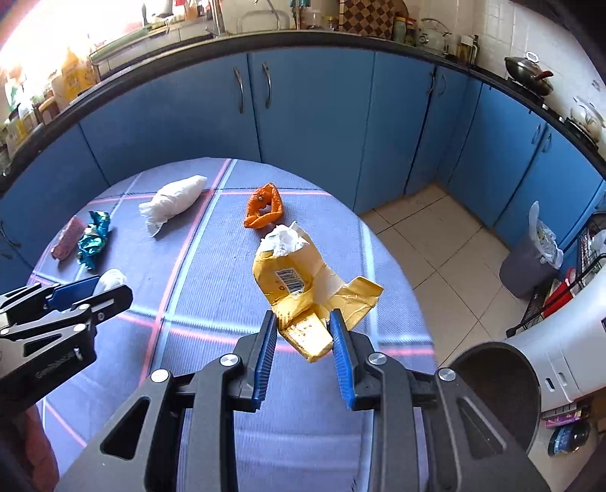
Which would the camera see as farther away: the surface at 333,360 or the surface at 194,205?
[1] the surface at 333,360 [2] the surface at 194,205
2
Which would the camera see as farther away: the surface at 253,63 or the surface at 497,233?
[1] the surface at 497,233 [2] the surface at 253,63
1
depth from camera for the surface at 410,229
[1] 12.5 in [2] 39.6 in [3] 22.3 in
2
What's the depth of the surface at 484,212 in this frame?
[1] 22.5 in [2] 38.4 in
2
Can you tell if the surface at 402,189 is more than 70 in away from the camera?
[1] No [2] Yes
1
